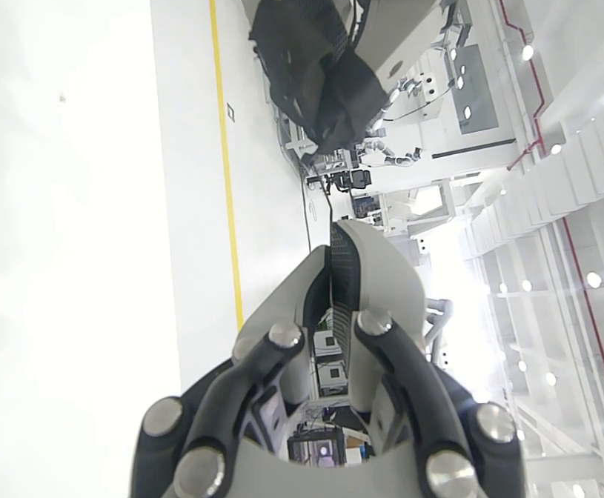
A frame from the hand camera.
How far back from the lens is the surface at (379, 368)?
Around 0.08 m
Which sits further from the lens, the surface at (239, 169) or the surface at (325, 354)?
The surface at (325, 354)
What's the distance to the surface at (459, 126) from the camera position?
Around 5.70 m
